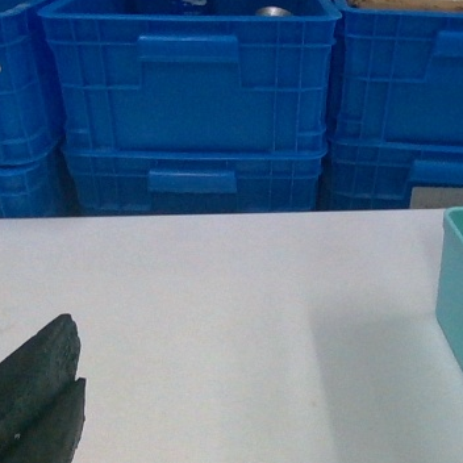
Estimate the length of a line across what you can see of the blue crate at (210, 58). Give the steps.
Physical span ≈ 28.6 cm
Endpoints: (57, 60), (329, 58)
Span in the image = √((329 − 57)² + (60 − 58)²) = 272 px
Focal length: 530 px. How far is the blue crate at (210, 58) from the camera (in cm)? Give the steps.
Depth = focal length × physical span / span in the image = 530 × 28.6 / 272 = 55.7 cm
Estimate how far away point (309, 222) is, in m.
0.582
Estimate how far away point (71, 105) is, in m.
0.585
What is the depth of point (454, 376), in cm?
39.8
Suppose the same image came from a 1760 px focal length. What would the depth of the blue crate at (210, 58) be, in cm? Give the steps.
Depth = focal length × physical span / span in the image = 1760 × 28.6 / 272 = 185.1 cm
